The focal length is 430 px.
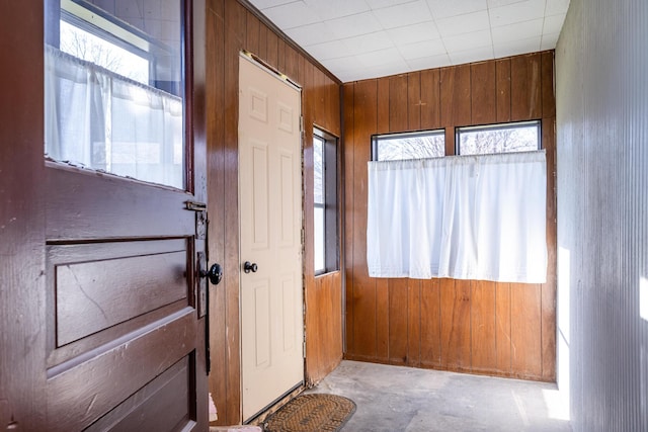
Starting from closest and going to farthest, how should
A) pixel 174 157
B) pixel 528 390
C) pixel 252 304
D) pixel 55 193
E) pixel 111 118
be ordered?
pixel 55 193 → pixel 111 118 → pixel 174 157 → pixel 252 304 → pixel 528 390

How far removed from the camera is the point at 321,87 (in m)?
3.51

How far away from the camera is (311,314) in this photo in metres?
3.28

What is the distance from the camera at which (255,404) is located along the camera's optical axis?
258 cm

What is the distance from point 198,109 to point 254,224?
148cm

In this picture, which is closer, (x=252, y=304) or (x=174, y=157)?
(x=174, y=157)

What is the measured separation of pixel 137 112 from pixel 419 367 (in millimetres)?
3278

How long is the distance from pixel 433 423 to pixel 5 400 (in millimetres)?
2564

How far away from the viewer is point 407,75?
12.1 ft

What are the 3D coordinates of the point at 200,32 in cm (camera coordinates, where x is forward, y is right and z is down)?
(118, -34, -51)

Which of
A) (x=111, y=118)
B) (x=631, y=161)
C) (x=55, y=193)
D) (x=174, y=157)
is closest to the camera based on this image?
(x=55, y=193)

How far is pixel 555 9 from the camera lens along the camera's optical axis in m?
2.59

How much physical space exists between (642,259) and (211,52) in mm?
2015

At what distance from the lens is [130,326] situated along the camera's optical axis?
0.81m

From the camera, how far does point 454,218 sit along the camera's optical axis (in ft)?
11.4

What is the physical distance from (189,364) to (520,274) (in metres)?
2.86

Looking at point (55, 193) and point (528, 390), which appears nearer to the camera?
point (55, 193)

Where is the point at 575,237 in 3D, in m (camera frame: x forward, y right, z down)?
(2.36, 1.40, 0.12)

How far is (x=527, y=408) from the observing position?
280 cm

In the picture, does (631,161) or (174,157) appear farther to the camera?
(631,161)

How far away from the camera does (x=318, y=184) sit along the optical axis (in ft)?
12.1

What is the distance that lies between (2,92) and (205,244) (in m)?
0.71

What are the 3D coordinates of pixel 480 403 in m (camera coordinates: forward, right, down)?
(2.90, 1.07, 1.28)
